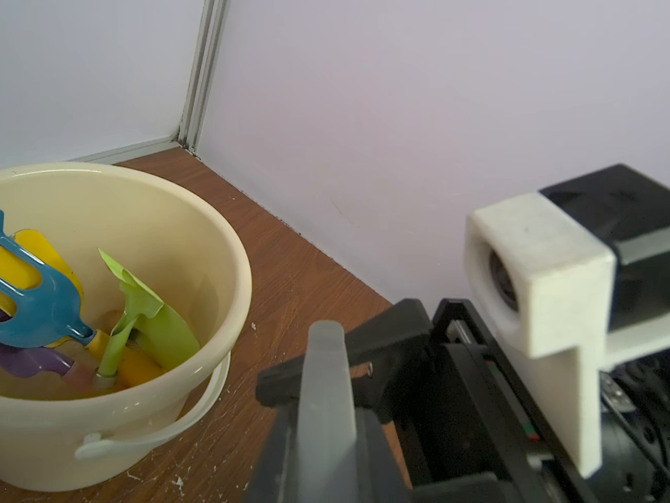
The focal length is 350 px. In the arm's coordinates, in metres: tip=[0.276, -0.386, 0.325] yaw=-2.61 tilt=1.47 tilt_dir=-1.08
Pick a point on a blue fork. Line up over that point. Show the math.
Blue fork: pixel (40, 307)
Where the gripper would land: (322, 413)
Gap right in the image ≈ -0.160 m
Gap up in the image ≈ 0.136 m
Image right, in the arm's axes = (cos(yaw), sin(yaw)) = (cos(-2.61), sin(-2.61)) = (-0.862, -0.507)
Image up, in the arm's axes = (-sin(yaw), cos(yaw)) = (0.507, -0.862)
Move = gap right * image right + gap up * image up = -0.160 * (-0.862, -0.507) + 0.136 * (0.507, -0.862) = (0.207, -0.036) m
Target = tip + move = (0.276, -0.386) + (0.207, -0.036) = (0.483, -0.422) m
Length of the move = sqrt(0.207^2 + (-0.036)^2) = 0.210 m
Lined up already (within 0.02 m)? 0.210 >= 0.02, so no
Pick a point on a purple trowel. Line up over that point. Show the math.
Purple trowel: pixel (12, 354)
Where the gripper would land: (322, 413)
Gap right in the image ≈ -0.164 m
Gap up in the image ≈ 0.110 m
Image right, in the arm's axes = (cos(yaw), sin(yaw)) = (cos(-2.61), sin(-2.61)) = (-0.862, -0.507)
Image up, in the arm's axes = (-sin(yaw), cos(yaw)) = (0.507, -0.862)
Move = gap right * image right + gap up * image up = -0.164 * (-0.862, -0.507) + 0.110 * (0.507, -0.862) = (0.197, -0.012) m
Target = tip + move = (0.276, -0.386) + (0.197, -0.012) = (0.473, -0.398) m
Length of the move = sqrt(0.197^2 + (-0.012)^2) = 0.197 m
Lined up already (within 0.02 m)? 0.197 >= 0.02, so no
